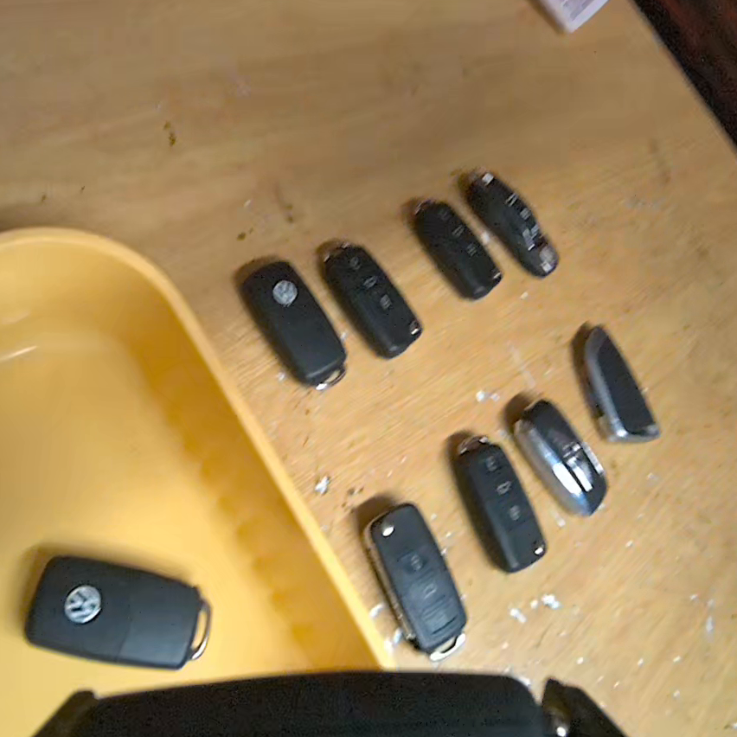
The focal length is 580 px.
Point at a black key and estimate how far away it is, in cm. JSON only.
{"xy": [278, 298], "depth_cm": 30.8}
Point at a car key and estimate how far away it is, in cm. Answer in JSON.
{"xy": [111, 612], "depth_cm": 22.4}
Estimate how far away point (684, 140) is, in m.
0.558
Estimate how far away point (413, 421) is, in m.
0.336
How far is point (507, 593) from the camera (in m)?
0.321
